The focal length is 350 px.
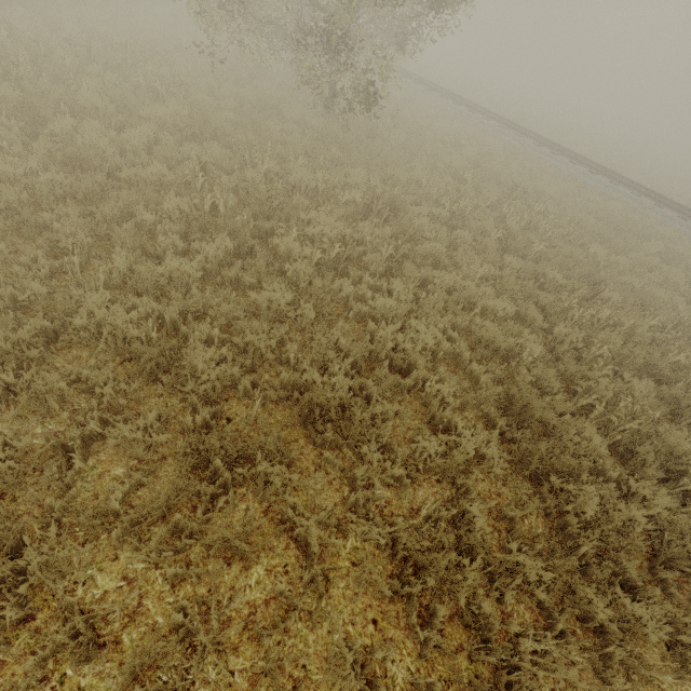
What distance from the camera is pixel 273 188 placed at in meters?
6.81

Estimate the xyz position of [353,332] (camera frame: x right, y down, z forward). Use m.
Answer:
(0.13, -0.22, 5.66)

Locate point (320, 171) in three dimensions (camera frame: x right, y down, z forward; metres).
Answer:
(-0.65, -4.44, 8.80)

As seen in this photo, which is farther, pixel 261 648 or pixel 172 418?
pixel 172 418

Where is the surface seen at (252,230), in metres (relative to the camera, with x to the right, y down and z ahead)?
(-1.65, -2.03, 6.10)

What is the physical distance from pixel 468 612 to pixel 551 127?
33.4 meters

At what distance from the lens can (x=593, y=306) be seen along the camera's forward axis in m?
7.50

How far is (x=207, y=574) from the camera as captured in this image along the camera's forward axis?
304 centimetres

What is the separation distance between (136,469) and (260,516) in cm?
133

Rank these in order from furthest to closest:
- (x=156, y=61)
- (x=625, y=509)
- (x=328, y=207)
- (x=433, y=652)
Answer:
(x=156, y=61)
(x=328, y=207)
(x=625, y=509)
(x=433, y=652)

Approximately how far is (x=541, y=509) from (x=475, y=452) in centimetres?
100

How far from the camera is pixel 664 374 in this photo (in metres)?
6.82

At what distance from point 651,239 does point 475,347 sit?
1253 cm

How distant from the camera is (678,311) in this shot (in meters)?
9.18

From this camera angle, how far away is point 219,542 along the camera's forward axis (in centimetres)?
286

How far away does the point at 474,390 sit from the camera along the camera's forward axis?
5.41m

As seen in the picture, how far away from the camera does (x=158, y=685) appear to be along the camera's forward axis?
2.32 meters

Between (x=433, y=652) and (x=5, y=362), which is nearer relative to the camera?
(x=433, y=652)

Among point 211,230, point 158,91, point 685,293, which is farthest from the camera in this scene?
point 685,293

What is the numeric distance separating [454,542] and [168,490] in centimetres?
285

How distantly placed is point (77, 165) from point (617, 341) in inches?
418

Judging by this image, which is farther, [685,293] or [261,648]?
[685,293]

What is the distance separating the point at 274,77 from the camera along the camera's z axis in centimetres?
1441
